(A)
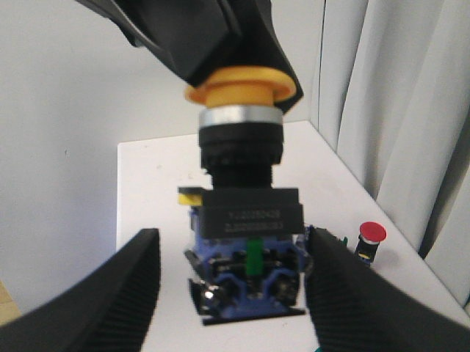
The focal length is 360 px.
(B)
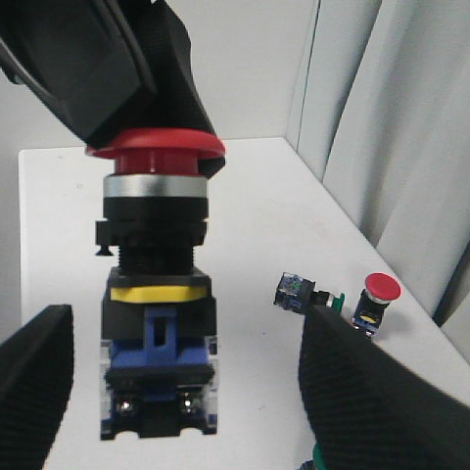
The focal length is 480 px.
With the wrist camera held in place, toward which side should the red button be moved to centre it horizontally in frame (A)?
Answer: left
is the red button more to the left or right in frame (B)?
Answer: right
